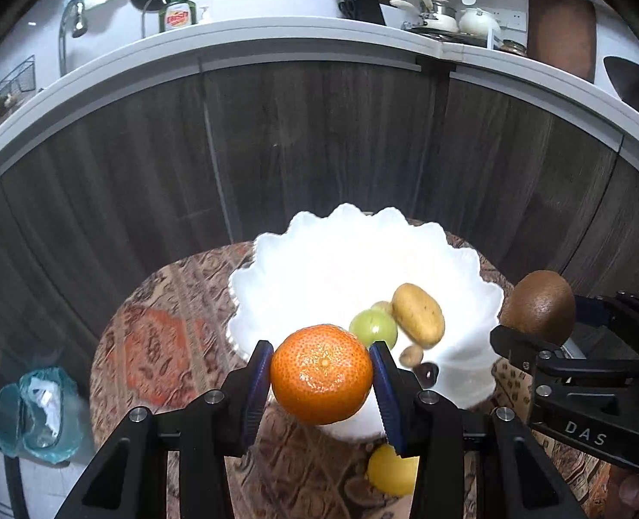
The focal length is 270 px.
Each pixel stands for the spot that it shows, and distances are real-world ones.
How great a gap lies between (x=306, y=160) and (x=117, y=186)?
32.1 cm

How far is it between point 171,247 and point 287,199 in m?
0.229

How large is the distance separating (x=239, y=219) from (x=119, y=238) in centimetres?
22.4

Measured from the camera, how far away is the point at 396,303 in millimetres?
275

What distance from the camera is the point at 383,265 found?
0.340m

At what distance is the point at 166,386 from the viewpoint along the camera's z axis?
0.221m

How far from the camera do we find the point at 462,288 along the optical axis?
28.0cm

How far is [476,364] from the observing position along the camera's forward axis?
20.9cm

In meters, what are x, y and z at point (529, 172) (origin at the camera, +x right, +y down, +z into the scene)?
(0.341, -0.151, 0.317)

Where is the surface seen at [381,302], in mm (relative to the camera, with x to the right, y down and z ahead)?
(68, 47, 285)

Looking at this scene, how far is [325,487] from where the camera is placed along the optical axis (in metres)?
0.161

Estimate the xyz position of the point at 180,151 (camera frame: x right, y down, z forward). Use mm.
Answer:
(-208, -166, 338)

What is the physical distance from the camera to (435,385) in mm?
218

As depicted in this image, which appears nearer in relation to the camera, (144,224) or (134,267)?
(144,224)

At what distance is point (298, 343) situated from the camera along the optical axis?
10.5cm

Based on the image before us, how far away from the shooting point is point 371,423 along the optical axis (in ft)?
0.570

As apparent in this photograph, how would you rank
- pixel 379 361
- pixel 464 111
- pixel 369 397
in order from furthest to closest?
pixel 464 111 > pixel 369 397 > pixel 379 361

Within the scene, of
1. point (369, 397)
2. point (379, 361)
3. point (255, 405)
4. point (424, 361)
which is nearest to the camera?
point (255, 405)

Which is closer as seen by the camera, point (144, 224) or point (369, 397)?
point (369, 397)

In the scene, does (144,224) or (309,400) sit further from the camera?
(144,224)

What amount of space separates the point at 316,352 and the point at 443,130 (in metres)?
0.542

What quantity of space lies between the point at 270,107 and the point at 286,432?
1.388 feet

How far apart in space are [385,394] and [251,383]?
0.048m
